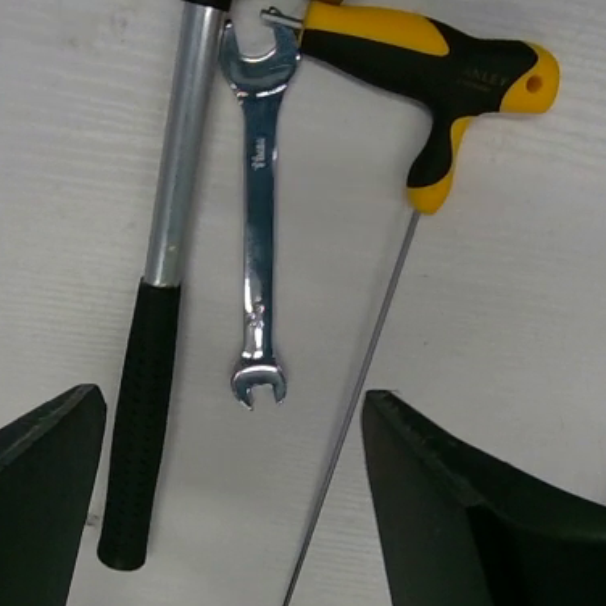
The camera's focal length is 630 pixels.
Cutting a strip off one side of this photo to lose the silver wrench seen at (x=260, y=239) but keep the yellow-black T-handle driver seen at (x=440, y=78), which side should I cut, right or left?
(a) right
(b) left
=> b
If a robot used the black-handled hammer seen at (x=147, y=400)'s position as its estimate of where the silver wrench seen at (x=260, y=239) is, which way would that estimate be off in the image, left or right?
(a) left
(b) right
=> a
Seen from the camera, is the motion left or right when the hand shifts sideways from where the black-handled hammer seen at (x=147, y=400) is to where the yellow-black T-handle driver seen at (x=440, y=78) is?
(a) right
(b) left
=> a
